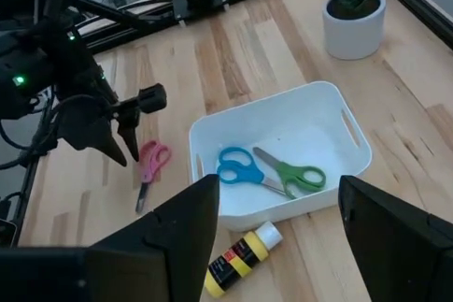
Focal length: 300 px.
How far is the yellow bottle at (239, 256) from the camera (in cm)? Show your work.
Actual size ≈ 3.2 cm
Opposite edges: (231, 247), (250, 270)
Size in pixels = √((250 - 231)² + (270 - 247)²) = 30 px
Distance from the camera = focal length × actual size / size in pixels = 300 × 3.2 / 30 = 32.0 cm
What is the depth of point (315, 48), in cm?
54.8
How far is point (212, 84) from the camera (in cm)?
55.5
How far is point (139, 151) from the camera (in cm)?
49.9
